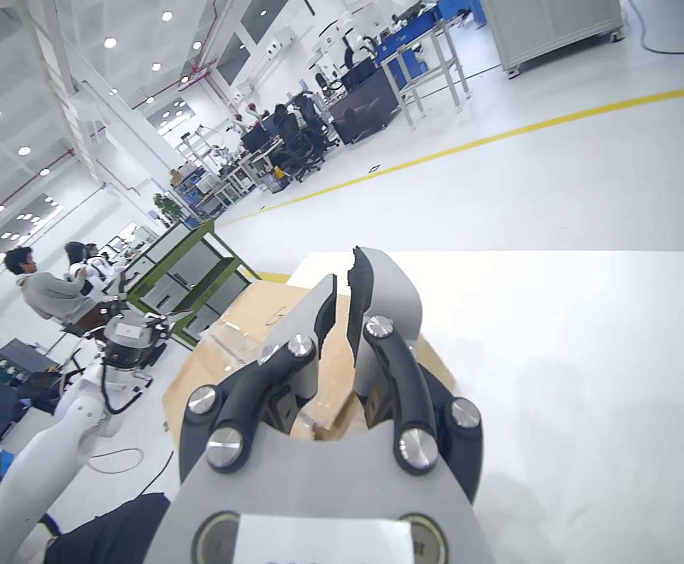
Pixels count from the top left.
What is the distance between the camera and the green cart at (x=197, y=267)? 1.8 m
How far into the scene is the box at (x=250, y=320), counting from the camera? 0.4 m
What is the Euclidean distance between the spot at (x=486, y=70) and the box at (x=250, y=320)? 4.2 m
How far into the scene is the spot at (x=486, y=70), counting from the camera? 2.9 m
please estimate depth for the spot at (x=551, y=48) 2.0 m
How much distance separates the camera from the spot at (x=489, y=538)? 0.2 m
